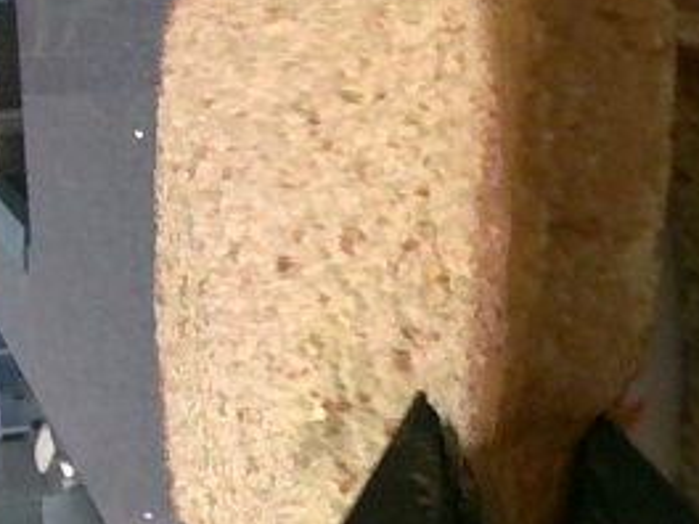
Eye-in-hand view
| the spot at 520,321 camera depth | 8.2 cm |
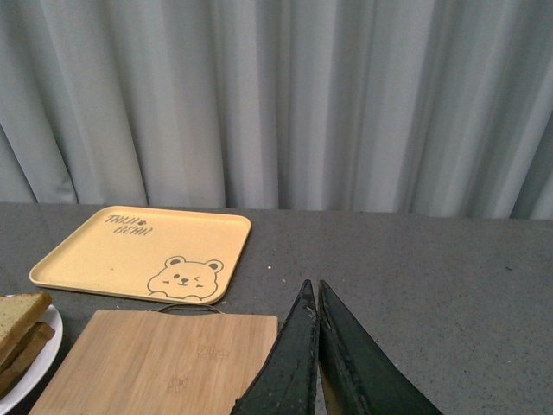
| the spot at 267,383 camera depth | 6.3 cm |
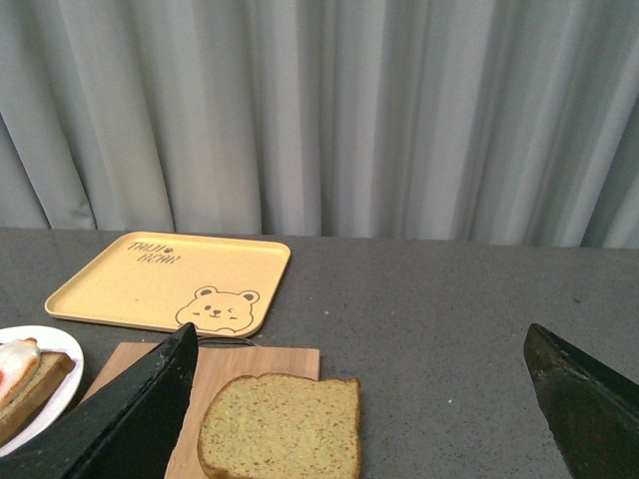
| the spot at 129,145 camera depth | 64.0 cm |
